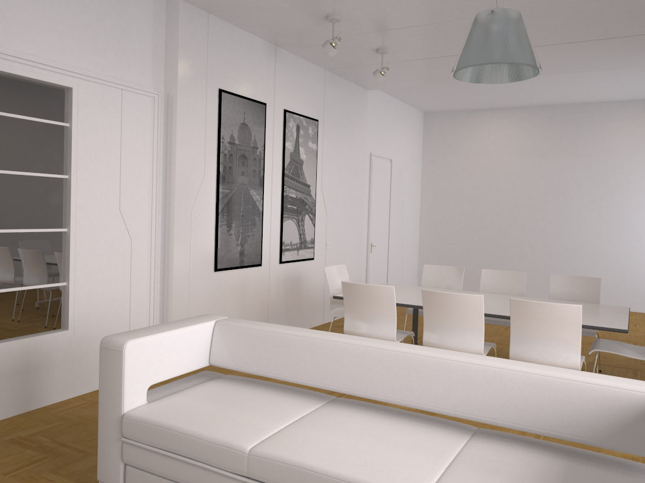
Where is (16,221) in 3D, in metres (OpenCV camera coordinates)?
(-2.14, -0.06, 3.91)

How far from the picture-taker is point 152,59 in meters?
4.87

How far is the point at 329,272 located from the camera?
5756 mm

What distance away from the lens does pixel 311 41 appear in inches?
236

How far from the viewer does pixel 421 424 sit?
2.60m

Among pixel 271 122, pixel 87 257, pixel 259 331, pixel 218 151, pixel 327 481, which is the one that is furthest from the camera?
pixel 271 122

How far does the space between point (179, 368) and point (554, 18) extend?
4.44 m

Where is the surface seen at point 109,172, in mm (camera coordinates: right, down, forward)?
(-1723, -469, 4527)

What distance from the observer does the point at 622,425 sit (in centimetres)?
218

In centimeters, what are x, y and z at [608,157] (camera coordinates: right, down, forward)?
(481, -122, 940)

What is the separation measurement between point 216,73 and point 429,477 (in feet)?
14.1

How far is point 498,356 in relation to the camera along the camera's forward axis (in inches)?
237

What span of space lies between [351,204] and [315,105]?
164cm

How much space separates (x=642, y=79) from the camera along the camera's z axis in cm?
786

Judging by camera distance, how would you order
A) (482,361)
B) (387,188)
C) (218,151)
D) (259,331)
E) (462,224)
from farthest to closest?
(462,224)
(387,188)
(218,151)
(259,331)
(482,361)

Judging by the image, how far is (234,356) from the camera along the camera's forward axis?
312 cm

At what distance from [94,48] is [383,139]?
18.7ft

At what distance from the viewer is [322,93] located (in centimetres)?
714

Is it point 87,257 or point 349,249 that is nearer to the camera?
point 87,257

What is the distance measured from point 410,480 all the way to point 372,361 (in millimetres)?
723

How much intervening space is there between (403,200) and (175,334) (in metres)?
7.69

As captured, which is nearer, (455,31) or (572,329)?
(572,329)

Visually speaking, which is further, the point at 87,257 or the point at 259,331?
the point at 87,257
